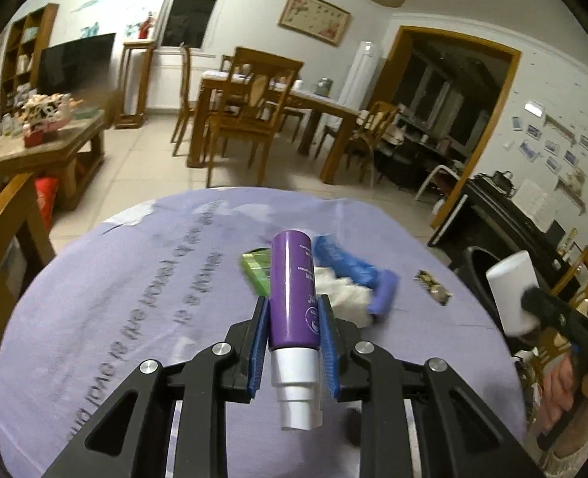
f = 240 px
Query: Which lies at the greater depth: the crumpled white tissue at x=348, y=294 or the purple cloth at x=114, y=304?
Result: crumpled white tissue
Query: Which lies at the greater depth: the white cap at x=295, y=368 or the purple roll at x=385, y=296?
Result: purple roll
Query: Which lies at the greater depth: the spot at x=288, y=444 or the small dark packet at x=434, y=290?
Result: small dark packet at x=434, y=290
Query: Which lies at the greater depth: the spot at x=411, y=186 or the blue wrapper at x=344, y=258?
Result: spot at x=411, y=186
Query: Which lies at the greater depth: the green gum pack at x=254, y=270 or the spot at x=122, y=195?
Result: spot at x=122, y=195
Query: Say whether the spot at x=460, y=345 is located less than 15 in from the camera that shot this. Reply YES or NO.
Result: YES.
